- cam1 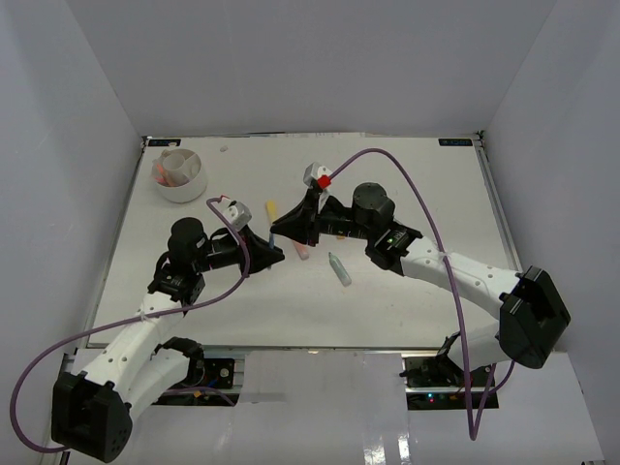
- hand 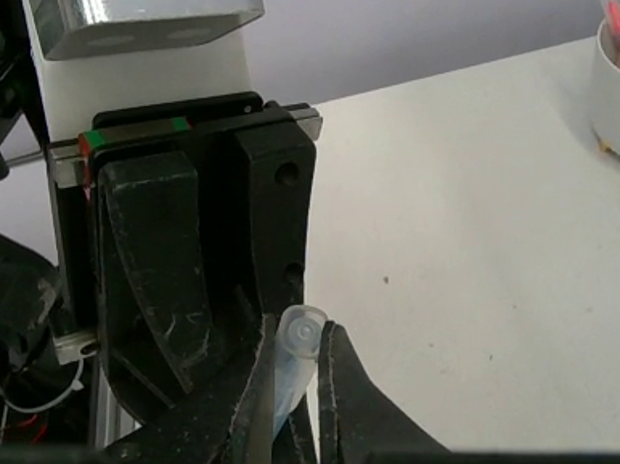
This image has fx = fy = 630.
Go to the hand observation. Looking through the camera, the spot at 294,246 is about 190mm away.
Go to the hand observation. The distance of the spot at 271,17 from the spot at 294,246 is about 516mm.
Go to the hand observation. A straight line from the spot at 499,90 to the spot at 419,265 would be 232mm long.
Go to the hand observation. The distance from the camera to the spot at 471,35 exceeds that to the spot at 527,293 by 227mm.
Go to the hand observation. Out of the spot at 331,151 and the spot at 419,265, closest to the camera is the spot at 419,265.
